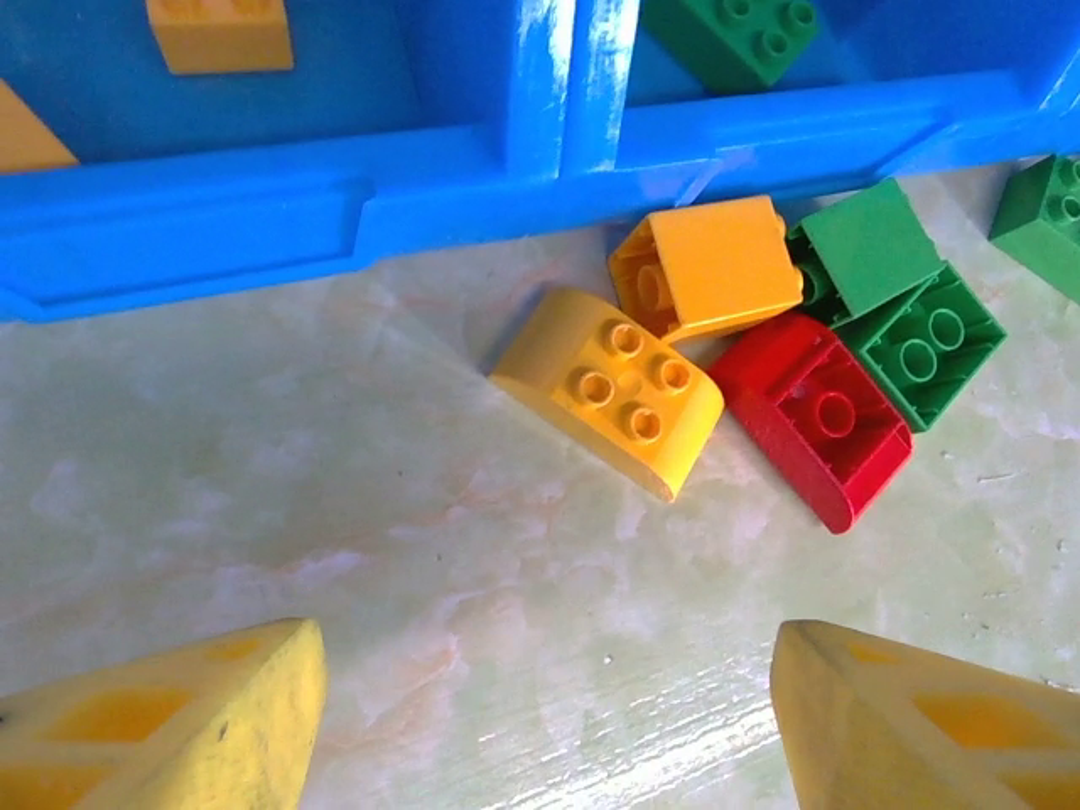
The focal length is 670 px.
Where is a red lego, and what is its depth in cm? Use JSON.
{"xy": [793, 383], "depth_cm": 18.5}
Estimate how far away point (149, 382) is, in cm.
16.5
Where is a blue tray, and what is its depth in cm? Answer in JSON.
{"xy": [432, 172], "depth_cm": 13.3}
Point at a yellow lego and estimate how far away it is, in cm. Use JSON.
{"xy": [631, 400], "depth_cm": 17.5}
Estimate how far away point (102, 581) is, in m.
0.155
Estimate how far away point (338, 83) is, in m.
0.188
